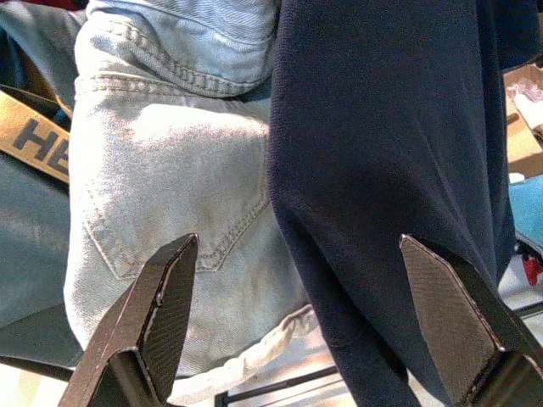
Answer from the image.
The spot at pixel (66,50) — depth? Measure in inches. 8.4 inches
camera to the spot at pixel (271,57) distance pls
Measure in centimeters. 16.5 centimeters
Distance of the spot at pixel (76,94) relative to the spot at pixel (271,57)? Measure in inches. 3.6 inches
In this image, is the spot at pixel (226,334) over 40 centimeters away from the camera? nope
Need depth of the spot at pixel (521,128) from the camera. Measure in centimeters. 80.5 centimeters
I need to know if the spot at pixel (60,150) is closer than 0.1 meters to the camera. nope
